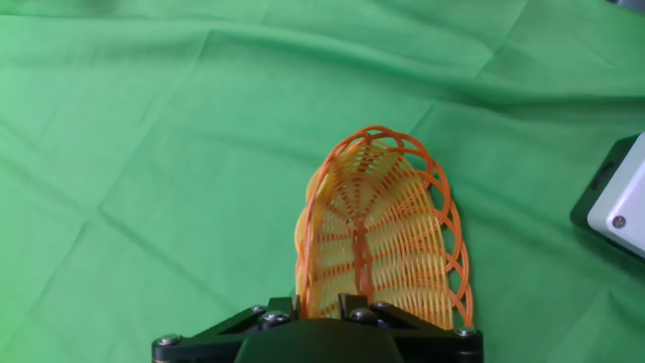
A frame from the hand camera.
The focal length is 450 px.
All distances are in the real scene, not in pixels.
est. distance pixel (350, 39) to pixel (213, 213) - 181 millimetres
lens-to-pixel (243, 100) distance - 379 millimetres
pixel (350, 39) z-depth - 364 millimetres
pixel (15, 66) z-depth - 421 millimetres
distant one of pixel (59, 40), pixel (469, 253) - pixel (59, 40)
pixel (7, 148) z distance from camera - 419 millimetres
